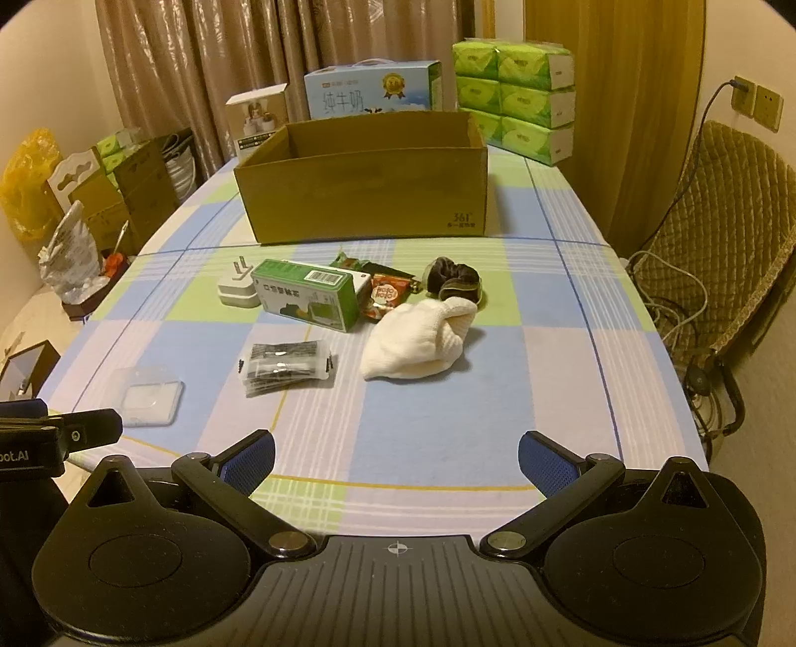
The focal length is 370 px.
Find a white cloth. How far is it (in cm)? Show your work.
Pixel: (418, 340)
Opposite edges: (416, 303), (421, 377)
Size in pixels = sqrt((421 - 416)^2 + (377 - 303)^2) = 74 px
True size: about 6.5 cm
Depth = focal length * true size / size in pixels = 370 * 6.5 / 74 = 32.5 cm
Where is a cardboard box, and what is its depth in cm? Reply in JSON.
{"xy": [396, 173], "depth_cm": 42.3}
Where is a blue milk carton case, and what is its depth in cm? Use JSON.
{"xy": [377, 84], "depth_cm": 60.8}
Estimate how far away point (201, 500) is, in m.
0.069
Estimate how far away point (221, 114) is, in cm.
138.1
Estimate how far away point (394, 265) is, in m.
0.458
